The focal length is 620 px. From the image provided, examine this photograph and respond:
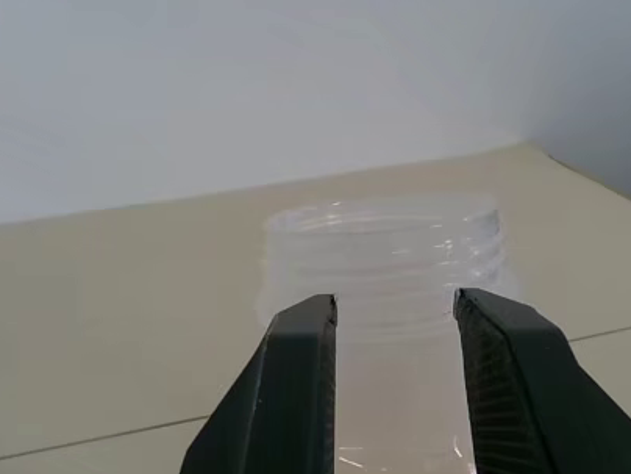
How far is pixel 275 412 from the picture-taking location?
6.4cm

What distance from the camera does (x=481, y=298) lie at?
8.8 centimetres

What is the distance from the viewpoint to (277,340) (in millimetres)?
75

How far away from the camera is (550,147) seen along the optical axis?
760 mm

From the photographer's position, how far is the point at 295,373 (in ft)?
0.225

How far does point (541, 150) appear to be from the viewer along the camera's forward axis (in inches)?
29.77

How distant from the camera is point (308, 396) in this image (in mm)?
65

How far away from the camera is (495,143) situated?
74.0 centimetres
